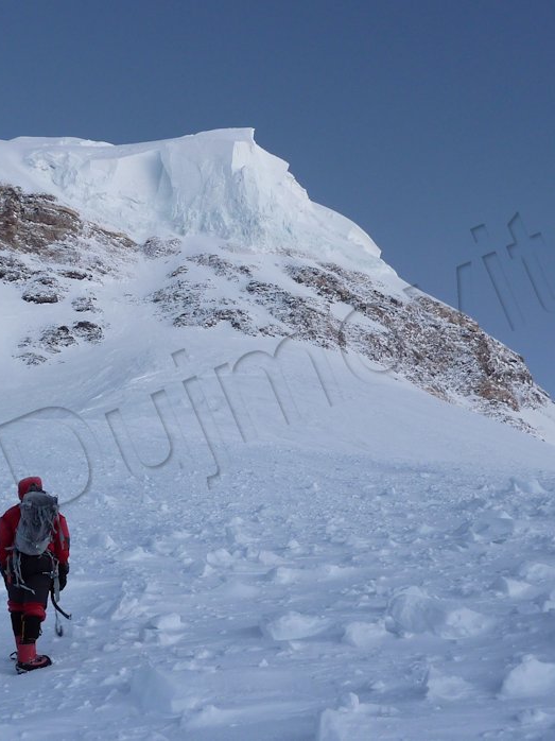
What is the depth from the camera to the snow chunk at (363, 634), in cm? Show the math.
Edge pixels: (342, 632), (390, 635)
Actual size parallel to the image plane ≈ 33.1 cm
Size in the image = √((390 − 342)² + (635 − 632)²) = 48 px
Focal length ≈ 750 px
Depth = focal length × actual size ÷ size in the image = 750 × 33.1 ÷ 48 = 517.2 cm
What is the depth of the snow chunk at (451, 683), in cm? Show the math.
Edge pixels: (425, 674), (473, 692)
Actual size parallel to the image plane ≈ 28.6 cm
Size in the image = √((473 − 425)² + (692 − 674)²) = 51 px
Depth = focal length × actual size ÷ size in the image = 750 × 28.6 ÷ 51 = 420.6 cm
